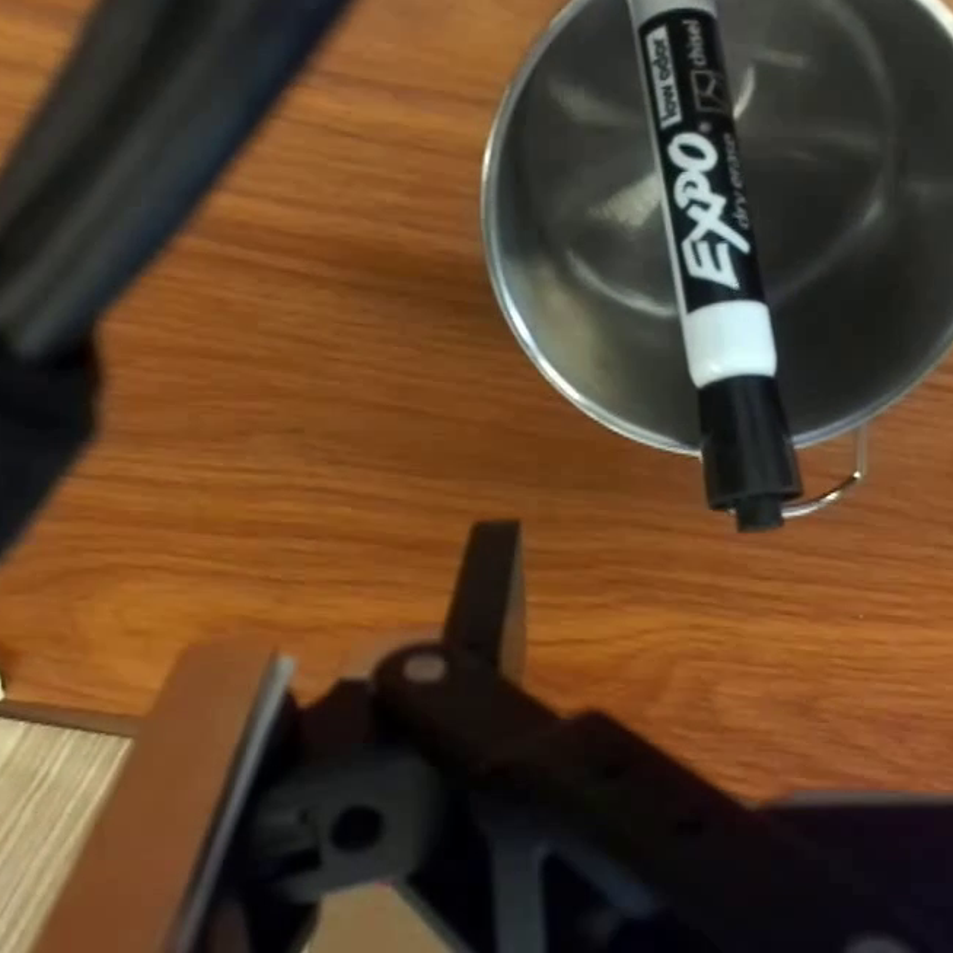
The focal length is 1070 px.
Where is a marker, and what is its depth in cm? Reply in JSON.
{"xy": [751, 462], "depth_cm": 19.2}
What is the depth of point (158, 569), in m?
0.305
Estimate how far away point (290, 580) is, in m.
0.308
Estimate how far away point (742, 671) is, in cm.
33.0
